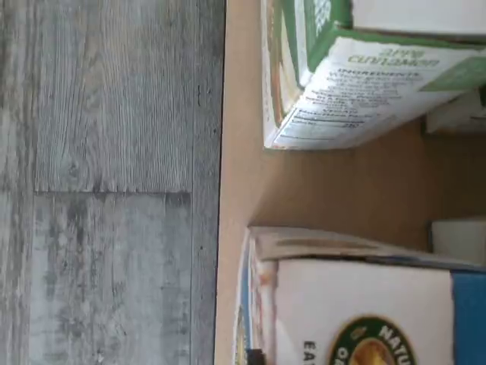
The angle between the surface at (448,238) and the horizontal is 89°.
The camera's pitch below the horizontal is 85°.
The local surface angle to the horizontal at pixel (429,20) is 6°.
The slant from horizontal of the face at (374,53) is 90°.
